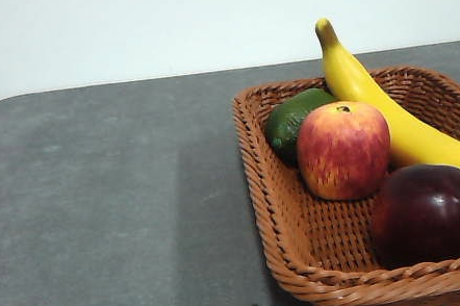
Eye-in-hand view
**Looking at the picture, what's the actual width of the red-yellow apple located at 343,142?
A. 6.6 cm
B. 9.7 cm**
A

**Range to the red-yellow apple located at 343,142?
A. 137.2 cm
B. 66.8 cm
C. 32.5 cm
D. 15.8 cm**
C

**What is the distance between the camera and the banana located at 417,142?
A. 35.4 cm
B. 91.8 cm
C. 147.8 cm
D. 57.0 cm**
A

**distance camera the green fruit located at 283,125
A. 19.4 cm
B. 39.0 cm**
B

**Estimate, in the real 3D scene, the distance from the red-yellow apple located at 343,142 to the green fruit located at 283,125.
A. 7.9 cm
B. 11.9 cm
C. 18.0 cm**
A

